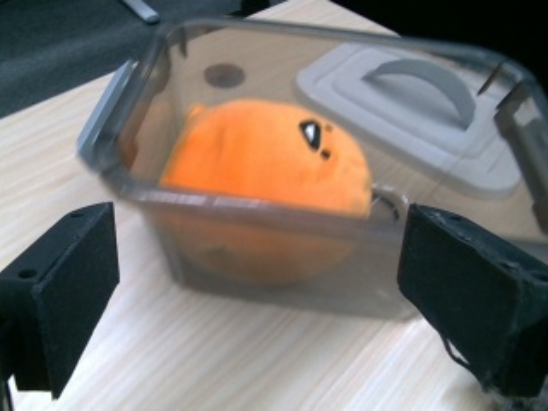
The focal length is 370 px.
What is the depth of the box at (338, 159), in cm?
25.8
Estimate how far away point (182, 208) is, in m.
0.163
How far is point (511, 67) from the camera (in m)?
0.233
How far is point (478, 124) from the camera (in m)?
0.256
